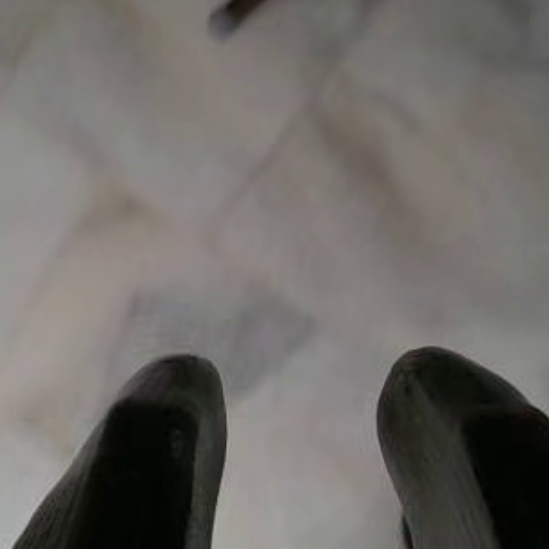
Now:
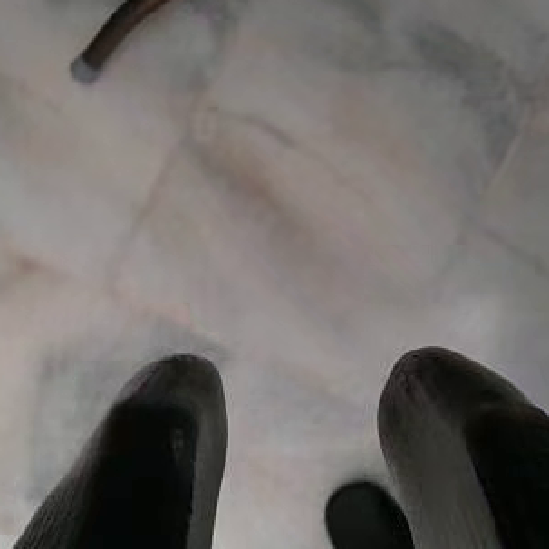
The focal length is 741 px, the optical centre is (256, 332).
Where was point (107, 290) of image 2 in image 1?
[207, 242]
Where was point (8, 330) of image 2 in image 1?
[102, 264]
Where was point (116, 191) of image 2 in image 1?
[233, 146]
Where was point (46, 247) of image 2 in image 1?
[153, 189]
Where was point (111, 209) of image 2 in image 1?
[224, 163]
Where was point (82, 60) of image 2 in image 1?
[222, 13]
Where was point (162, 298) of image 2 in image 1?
[259, 259]
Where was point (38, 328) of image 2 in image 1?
[132, 268]
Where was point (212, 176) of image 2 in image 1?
[331, 148]
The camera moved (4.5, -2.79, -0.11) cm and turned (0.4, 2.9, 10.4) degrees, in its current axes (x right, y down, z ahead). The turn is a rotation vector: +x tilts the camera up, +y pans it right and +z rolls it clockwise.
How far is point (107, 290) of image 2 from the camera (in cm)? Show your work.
In image 1: (207, 242)
Lens distortion: small
With the camera's turn undone = (207, 242) rotated by (-0.4, -2.9, -10.4) degrees = (154, 261)
Disparity in x = 154 − 107 = 47 px
Pixels from centre = 154 − 256 = -102 px
Depth = (focal length × move right − pixels from centre × move ahead) ÷ disparity = (741 × 4.5 − (-102) × (-0.11)) ÷ 47 = (3334.5 − 11.22) ÷ 47 = 3323.28 ÷ 47 = 70.7 cm
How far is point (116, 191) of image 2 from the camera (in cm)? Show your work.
In image 1: (233, 146)
Lens distortion: small
With the camera's turn undone = (233, 146) rotated by (-0.4, -2.9, -10.4) degrees = (163, 161)
Disparity in x = 163 − 116 = 47 px
Pixels from centre = 163 − 256 = -93 px
Depth = (focal length × move right − pixels from centre × move ahead) ÷ disparity = (741 × 4.5 − (-93) × (-0.11)) ÷ 47 = (3334.5 − 10.23) ÷ 47 = 3324.27 ÷ 47 = 70.7 cm
